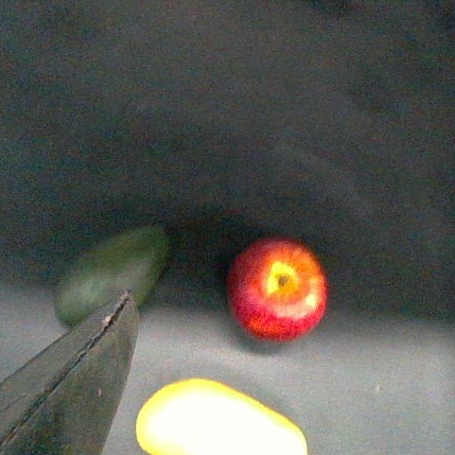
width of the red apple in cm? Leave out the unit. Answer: 7.9
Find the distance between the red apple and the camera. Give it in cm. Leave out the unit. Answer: 32.8
